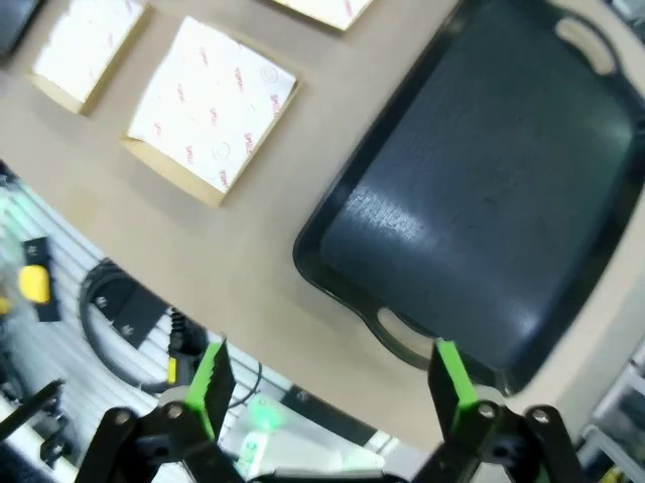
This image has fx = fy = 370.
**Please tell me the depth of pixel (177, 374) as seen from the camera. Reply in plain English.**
Along the camera's viewing axis, pixel (177, 374) is 18.6 in out.

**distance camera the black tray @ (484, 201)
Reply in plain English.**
The distance from the camera to the black tray @ (484, 201) is 12.8 in.

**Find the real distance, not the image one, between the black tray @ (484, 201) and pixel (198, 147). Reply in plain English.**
Going straight from the black tray @ (484, 201) to pixel (198, 147) covers 10.9 in.

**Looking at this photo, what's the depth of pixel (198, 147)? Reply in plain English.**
Relative to the camera, pixel (198, 147) sits at a depth of 12.9 in.

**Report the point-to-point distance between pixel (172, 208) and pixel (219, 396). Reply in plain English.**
Pixel (219, 396) lies at a distance from pixel (172, 208) of about 10.5 in.

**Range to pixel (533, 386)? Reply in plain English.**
Pixel (533, 386) is at a depth of 14.1 in.

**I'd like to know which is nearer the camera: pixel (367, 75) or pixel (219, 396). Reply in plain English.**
Looking at pixel (367, 75) and pixel (219, 396), the camera sits closer to pixel (219, 396).

